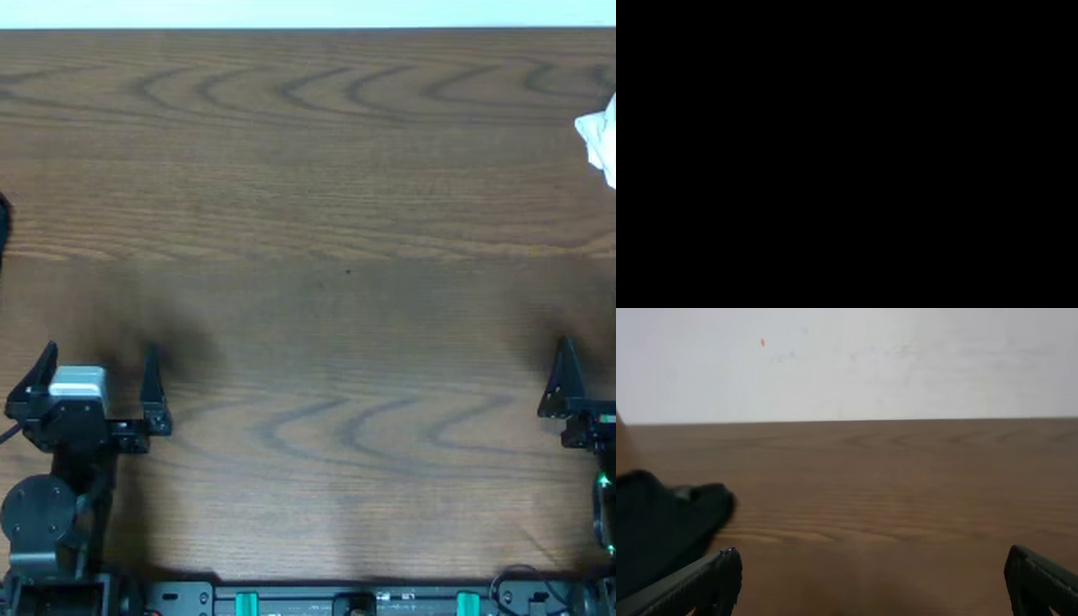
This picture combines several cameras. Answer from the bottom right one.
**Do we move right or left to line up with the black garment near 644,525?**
That's left.

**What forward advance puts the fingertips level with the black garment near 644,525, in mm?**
The black garment near 644,525: 169 millimeters.

